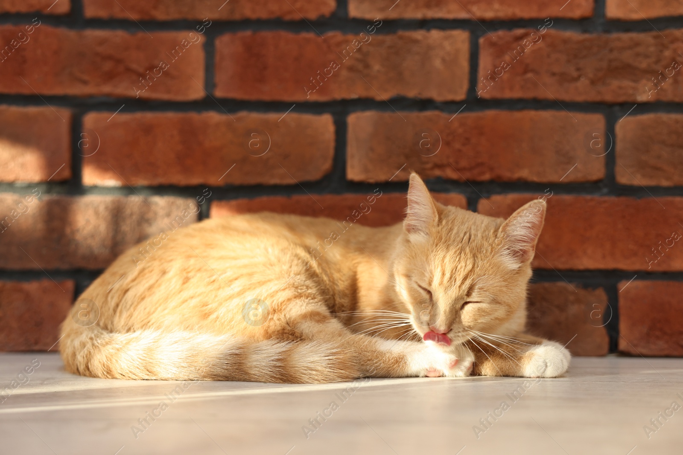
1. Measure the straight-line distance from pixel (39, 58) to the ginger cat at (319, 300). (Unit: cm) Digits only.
31.6
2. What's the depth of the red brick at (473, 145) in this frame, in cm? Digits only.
60.7
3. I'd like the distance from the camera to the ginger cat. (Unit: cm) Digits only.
55.5
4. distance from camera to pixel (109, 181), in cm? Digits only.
61.5
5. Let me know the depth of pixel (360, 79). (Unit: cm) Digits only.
61.2
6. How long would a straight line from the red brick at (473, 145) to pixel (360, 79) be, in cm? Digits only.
11.2
